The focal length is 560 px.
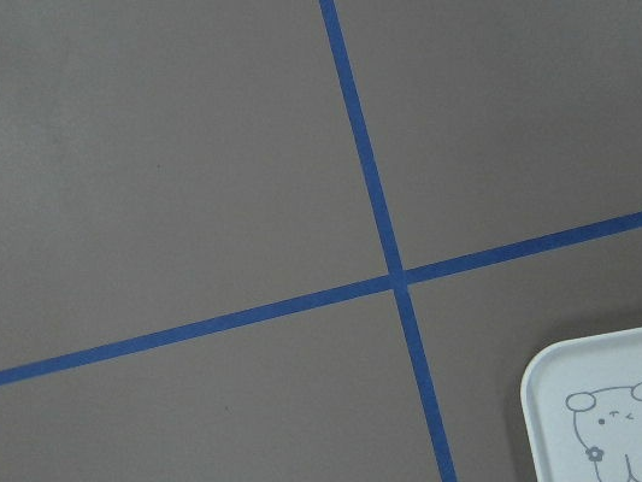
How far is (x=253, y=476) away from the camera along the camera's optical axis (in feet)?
1.243

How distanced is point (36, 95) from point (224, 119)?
5.66 inches

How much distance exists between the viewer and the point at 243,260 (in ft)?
1.277

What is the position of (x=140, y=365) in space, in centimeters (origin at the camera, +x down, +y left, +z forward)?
(8.7, 12.6, 39.3)

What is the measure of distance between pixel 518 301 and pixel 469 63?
16.5 centimetres

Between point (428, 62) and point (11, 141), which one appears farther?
point (11, 141)

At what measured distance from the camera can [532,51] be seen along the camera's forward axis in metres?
0.376

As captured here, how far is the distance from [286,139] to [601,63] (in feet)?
0.717

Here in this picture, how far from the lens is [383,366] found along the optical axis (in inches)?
14.71

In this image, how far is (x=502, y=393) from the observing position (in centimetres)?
36.4

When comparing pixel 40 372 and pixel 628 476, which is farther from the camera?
pixel 40 372

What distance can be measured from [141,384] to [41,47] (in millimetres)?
258

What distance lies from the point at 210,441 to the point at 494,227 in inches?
9.46

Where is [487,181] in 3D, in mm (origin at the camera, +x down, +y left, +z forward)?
(-40, -111, 373)

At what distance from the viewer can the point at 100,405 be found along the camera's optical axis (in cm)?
39.4

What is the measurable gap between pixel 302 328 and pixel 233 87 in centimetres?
17.7

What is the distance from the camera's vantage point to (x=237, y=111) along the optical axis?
396 millimetres

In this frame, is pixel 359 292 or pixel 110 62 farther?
pixel 110 62

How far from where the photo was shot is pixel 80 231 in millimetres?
404

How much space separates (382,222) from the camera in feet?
1.246

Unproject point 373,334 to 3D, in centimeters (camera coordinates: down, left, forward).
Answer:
(6.3, -3.6, 37.6)
